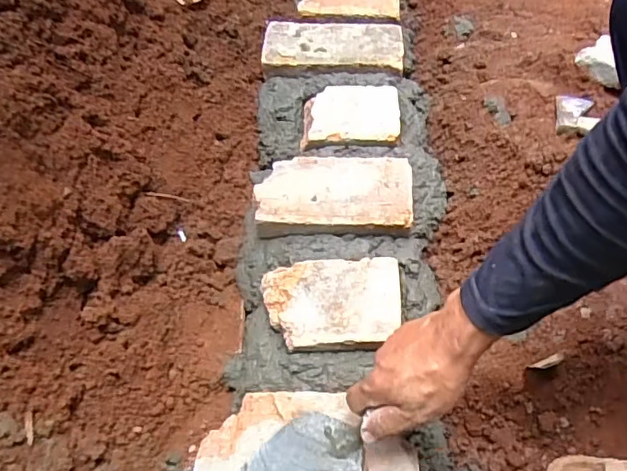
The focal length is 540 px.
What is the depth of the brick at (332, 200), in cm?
70.9
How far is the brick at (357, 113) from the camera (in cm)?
79.3
